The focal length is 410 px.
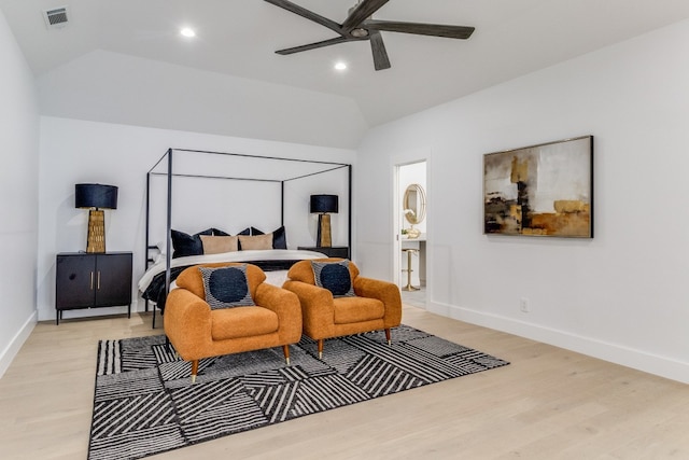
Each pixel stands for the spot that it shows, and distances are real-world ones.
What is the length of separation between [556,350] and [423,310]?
1.90m

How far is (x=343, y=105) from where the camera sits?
5910 millimetres

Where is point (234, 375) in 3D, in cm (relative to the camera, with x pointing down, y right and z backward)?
(109, -83, -306)

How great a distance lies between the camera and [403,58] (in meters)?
4.45

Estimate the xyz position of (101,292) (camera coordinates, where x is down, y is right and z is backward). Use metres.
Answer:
(0.70, -2.74, -4.59)

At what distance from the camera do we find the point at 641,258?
10.7 feet

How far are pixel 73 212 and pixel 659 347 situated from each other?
19.7 feet

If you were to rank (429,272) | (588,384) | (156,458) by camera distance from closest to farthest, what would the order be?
(156,458)
(588,384)
(429,272)

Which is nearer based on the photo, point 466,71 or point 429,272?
point 466,71

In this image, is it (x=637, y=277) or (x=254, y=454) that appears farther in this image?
(x=637, y=277)

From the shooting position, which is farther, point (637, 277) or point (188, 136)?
point (188, 136)

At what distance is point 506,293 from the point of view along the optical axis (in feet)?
14.2

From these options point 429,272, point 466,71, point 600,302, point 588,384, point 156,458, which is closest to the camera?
point 156,458

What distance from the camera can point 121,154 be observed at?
16.8 ft

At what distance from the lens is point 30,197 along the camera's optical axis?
4176 millimetres

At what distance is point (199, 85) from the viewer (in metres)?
4.91

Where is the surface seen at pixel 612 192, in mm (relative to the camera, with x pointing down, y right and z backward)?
(-318, 2258, -3438)

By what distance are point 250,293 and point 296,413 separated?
138 cm

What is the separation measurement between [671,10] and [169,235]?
431 centimetres

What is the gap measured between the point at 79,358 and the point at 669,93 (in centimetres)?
518

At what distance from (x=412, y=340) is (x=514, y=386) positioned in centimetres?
124

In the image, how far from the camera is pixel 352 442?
2.15m

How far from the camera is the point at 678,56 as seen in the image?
3.05 meters
